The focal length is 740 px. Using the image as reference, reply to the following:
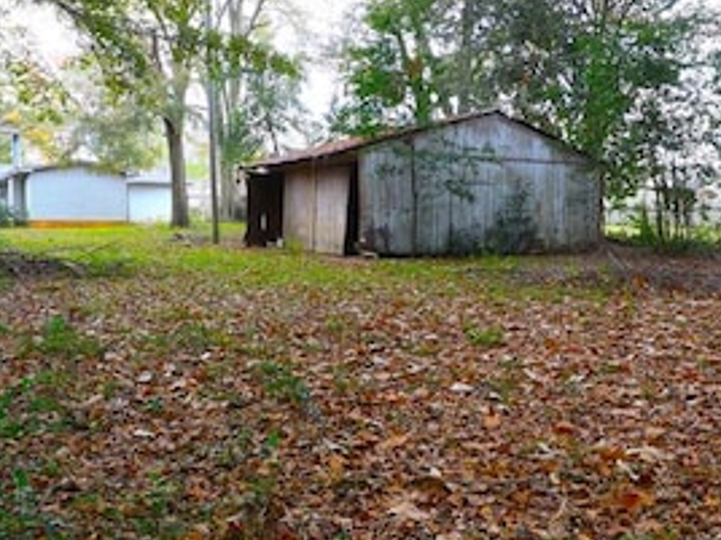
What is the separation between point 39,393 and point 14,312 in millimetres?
3615

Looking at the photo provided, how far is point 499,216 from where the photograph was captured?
618 inches

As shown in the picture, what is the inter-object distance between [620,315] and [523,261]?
19.3 ft

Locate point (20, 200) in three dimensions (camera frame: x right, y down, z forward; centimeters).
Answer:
(-1591, -324, 3396)

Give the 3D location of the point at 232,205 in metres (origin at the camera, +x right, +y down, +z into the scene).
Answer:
(-5.82, -2.88, 33.25)

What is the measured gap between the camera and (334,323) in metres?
7.52

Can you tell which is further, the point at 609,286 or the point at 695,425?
the point at 609,286

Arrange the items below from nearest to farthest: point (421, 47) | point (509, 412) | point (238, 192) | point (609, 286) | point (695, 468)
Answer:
point (695, 468)
point (509, 412)
point (609, 286)
point (421, 47)
point (238, 192)

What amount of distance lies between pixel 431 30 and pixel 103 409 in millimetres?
17718

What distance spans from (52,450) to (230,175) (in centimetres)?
2901

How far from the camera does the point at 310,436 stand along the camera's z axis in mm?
4456

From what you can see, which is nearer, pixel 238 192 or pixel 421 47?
pixel 421 47

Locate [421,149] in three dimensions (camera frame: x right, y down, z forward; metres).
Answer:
(1.17, -2.39, 14.86)

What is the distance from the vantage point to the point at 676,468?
3.99 metres

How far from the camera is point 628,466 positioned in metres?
4.02

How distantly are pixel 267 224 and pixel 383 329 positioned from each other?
509 inches

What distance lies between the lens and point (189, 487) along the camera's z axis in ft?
12.4

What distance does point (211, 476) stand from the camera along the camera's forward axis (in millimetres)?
3916

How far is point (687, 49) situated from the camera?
14.5 metres

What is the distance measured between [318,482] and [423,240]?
11.5m

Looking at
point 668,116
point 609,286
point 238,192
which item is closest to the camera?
point 609,286

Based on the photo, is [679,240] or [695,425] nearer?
[695,425]

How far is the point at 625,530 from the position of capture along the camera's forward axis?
336cm
